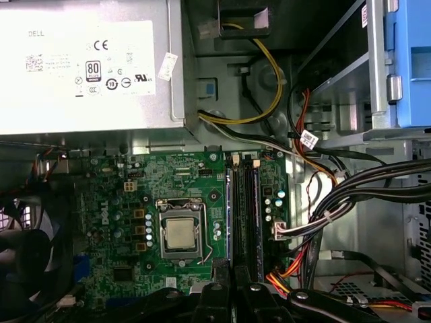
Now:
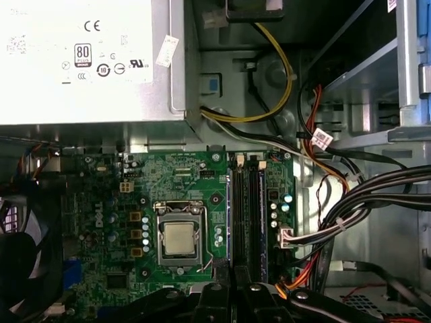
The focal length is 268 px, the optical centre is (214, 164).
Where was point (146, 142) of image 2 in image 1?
[147, 144]
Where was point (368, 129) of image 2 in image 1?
[355, 128]
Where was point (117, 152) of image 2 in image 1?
[120, 154]
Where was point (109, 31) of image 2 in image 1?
[116, 50]
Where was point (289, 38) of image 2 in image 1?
[279, 45]
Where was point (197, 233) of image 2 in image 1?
[197, 228]
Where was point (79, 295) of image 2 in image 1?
[88, 287]
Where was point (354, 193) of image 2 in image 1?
[340, 188]
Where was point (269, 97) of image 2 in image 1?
[262, 99]
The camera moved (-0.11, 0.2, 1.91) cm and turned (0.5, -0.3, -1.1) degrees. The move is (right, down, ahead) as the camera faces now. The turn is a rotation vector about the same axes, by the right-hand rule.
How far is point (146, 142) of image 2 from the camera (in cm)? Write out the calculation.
Same point in image 1: (147, 144)
Lens distortion: small
With the camera's turn undone = (147, 144) rotated by (-0.5, 0.3, 1.1) degrees = (149, 145)
Disparity in x = 149 − 146 = 3 px, too small to triangulate
Depth by eye ≈ 26.6 cm
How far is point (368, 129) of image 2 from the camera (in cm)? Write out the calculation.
Same point in image 1: (355, 128)
Lens distortion: small
With the camera's turn undone = (355, 128) rotated by (-0.5, 0.3, 1.1) degrees = (357, 133)
Disparity in x = 357 − 368 = -11 px
Pixels from centre = 357 − 214 = 143 px
Depth = (focal length × move right − pixels from centre × move ahead) / disparity = (268 × (-0.11) − 143 × 1.91) / (-11) = (-29.48 − 273.13) / (-11) = -302.61 / (-11) = 27.5 cm
